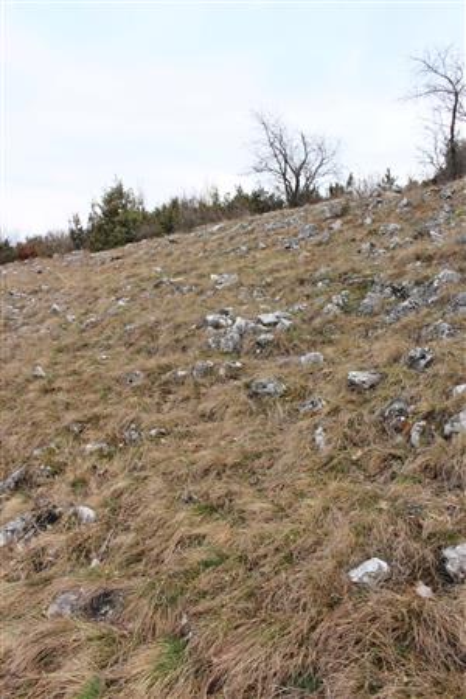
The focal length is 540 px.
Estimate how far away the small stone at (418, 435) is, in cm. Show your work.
Opposite edges: (423, 420), (414, 447)
Actual span ~ 22.8 cm
Apparent span = sqrt((423 - 414)**2 + (447 - 420)**2) = 28 px
Depth = focal length * actual span / apparent span = 540 * 22.8 / 28 = 439.7 cm
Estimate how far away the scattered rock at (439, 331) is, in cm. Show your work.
Opposite edges: (421, 334), (456, 331)
Actual span ~ 37.2 cm
Apparent span = sqrt((456 - 421)**2 + (334 - 331)**2) = 35 px
Depth = focal length * actual span / apparent span = 540 * 37.2 / 35 = 573.9 cm
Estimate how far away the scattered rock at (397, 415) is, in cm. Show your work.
Opposite edges: (397, 398), (397, 431)
Actual span ~ 28.5 cm
Apparent span = 431 - 398 = 33 px
Depth = focal length * actual span / apparent span = 540 * 28.5 / 33 = 466.4 cm
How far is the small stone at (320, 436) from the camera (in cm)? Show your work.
Opposite edges: (317, 426), (322, 451)
Actual span ~ 21.7 cm
Apparent span = sqrt((322 - 317)**2 + (451 - 426)**2) = 25 px
Depth = focal length * actual span / apparent span = 540 * 21.7 / 25 = 468.7 cm
